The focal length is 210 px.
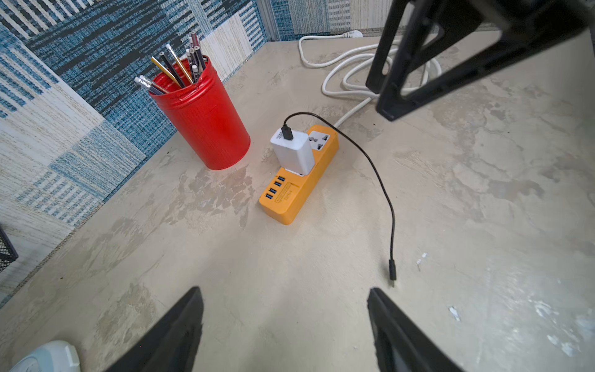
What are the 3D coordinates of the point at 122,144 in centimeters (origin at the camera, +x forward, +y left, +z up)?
(47.5, 37.8, 7.5)

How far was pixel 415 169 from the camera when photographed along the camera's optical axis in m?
0.29

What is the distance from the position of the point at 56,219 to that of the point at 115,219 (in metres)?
0.12

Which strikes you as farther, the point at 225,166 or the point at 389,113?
the point at 225,166

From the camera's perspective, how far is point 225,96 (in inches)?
13.48

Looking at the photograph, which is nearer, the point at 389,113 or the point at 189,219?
the point at 389,113

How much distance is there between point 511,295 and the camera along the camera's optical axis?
18.9 centimetres

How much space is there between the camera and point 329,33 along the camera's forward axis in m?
0.66

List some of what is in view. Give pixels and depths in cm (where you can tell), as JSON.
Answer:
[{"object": "red cup", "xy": [200, 118], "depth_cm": 32.2}, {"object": "black cable", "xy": [385, 193]}, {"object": "tabletop", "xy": [482, 224], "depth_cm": 22.7}, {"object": "orange power strip", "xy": [289, 200], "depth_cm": 28.0}]

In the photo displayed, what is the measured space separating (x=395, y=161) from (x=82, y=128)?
0.58 meters

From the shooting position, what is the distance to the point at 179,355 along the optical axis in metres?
0.08

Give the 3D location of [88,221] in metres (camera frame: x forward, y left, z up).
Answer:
(0.425, 0.408, -0.079)

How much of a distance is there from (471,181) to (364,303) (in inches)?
7.61

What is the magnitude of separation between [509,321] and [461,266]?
0.156ft

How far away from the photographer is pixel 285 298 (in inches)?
9.41

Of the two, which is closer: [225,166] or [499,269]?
[499,269]

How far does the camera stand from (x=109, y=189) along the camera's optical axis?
1.549 ft

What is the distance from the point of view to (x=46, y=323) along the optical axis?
0.31 meters
